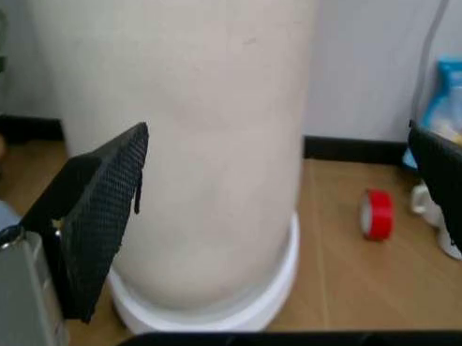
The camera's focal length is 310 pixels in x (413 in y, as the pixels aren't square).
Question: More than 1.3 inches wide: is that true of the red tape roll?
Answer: Yes

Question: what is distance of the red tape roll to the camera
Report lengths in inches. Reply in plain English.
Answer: The range from the camera to the red tape roll is 27.2 inches.

